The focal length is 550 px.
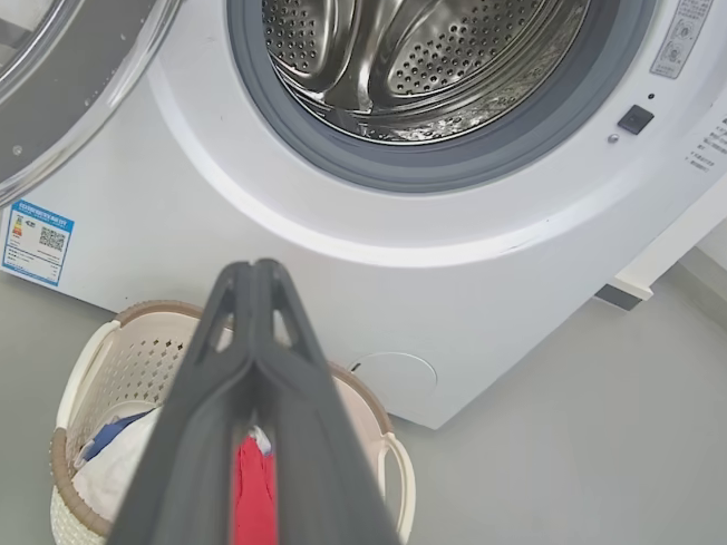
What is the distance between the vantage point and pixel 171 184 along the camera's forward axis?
51.6cm

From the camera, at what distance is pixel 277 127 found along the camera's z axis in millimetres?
504

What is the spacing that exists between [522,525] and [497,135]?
0.538 metres

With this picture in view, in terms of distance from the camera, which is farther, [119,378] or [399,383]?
[399,383]

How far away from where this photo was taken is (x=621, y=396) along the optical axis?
1155mm

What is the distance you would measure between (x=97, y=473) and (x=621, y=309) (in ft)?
4.280

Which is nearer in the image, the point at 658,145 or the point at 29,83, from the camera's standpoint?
the point at 29,83

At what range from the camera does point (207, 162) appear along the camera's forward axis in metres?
0.514

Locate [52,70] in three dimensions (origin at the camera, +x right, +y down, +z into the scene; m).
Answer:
(-0.182, -0.119, 0.290)

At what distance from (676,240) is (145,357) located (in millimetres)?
1228

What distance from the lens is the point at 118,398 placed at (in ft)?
1.778

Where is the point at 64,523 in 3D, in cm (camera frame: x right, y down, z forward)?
(-22.3, 18.9, 38.6)

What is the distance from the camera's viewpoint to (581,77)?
491mm

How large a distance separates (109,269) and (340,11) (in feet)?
1.646

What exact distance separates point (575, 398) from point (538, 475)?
0.240 metres

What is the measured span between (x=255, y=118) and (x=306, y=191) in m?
0.090

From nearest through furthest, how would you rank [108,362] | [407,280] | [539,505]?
[108,362] → [407,280] → [539,505]

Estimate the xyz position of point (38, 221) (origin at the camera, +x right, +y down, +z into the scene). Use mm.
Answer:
(-351, -54, 541)

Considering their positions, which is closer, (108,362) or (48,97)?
(48,97)

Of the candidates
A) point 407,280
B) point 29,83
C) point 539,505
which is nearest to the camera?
point 29,83

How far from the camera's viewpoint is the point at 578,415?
1.034 m

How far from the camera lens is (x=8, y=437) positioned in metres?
0.500

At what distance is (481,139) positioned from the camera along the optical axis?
540 millimetres
